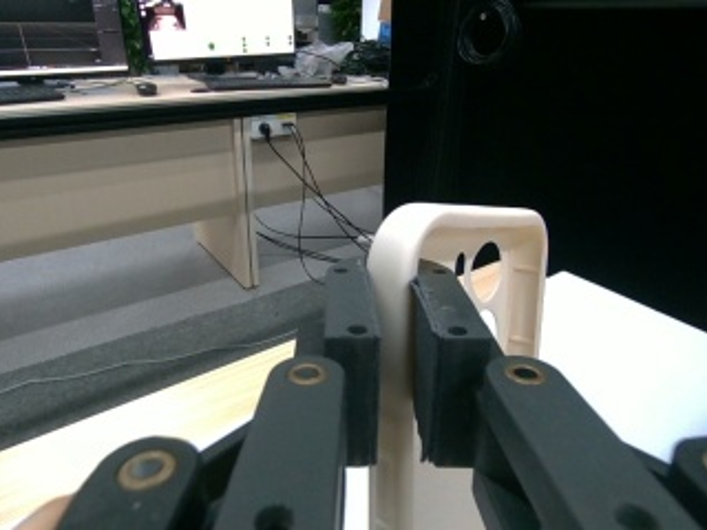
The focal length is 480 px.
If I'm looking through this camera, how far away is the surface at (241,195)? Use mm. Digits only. 1734
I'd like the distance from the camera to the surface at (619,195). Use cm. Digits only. 114
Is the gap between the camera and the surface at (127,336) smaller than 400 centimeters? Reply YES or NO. YES
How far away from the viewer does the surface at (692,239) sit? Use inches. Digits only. 41
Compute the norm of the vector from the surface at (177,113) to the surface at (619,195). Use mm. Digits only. 1050
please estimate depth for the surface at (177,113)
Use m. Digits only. 1.09
